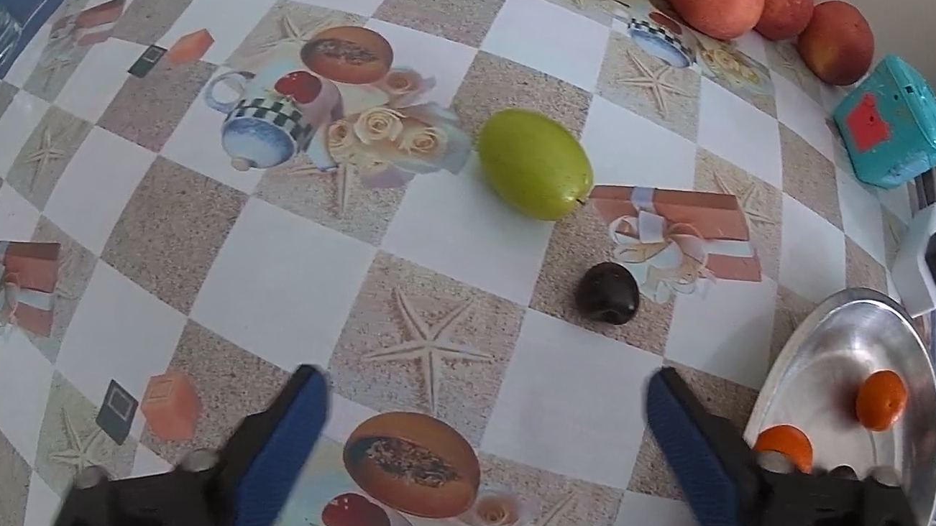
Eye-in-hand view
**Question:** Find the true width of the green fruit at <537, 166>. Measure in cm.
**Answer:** 5.1 cm

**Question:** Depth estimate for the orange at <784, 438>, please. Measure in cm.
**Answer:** 14.4 cm

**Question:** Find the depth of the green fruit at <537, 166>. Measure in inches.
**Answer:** 6.6 in

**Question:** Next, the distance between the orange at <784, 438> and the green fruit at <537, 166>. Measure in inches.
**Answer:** 6.3 in

